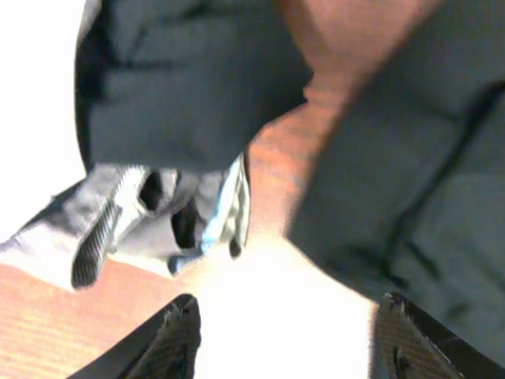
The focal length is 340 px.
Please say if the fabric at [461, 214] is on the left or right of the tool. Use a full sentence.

The lateral correction needed for the fabric at [461, 214] is to the right.

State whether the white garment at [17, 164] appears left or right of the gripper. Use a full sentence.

The side of the gripper that the white garment at [17, 164] is on is the left.

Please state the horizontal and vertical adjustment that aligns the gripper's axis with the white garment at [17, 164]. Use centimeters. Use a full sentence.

Aligning the claw with the white garment at [17, 164] in the gripper's own frame takes 10.1 cm left and 2.5 cm up.

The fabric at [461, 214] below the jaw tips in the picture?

No.

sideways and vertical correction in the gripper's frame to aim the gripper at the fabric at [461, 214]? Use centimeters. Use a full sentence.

To center the fabric at [461, 214] on the tool axis, the gripper moves 11.1 cm right and 3.9 cm down.

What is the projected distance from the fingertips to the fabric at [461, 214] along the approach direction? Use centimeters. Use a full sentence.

The fabric at [461, 214] lies ahead of the gripper tips, along the gripper axis, by 12.0 cm.

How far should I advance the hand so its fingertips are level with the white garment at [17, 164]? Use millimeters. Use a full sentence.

Measured along the approach axis, the fingertips are short of the white garment at [17, 164] by 47 mm.

